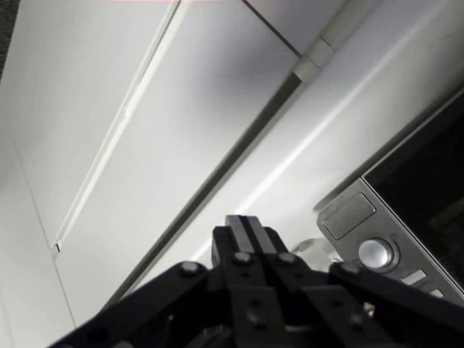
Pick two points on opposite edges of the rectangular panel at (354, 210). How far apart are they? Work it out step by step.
True size ≈ 6.3 cm
Edges: (327, 231), (369, 199)
Apparent size = √((369 - 327)² + (231 - 199)²) = 53 px
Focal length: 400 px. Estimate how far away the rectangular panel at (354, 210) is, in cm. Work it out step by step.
Distance from the camera = focal length · true size / apparent size = 400 · 6.3 / 53 = 47.5 cm
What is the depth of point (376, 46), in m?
0.312
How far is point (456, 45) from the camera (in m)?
0.329
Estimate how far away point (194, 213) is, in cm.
49.7
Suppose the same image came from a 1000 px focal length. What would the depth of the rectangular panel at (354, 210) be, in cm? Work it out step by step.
Distance from the camera = focal length · true size / apparent size = 1000 · 6.3 / 53 = 118.9 cm
